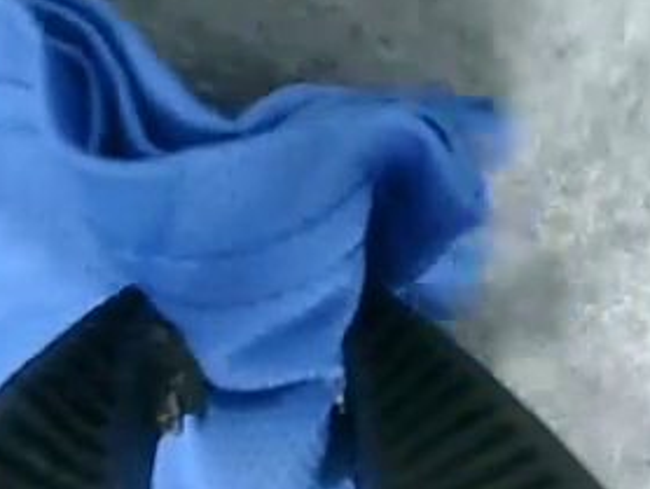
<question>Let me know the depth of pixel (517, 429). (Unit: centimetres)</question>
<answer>about 10.5 cm</answer>
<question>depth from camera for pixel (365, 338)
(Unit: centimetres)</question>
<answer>about 12.4 cm</answer>
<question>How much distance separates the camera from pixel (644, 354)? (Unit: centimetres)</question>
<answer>about 15.9 cm</answer>
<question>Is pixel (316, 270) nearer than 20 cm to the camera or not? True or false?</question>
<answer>true</answer>
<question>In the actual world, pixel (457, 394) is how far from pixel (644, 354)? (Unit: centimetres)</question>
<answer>about 5.9 cm</answer>
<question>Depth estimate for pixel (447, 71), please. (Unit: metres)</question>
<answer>about 0.133 m</answer>
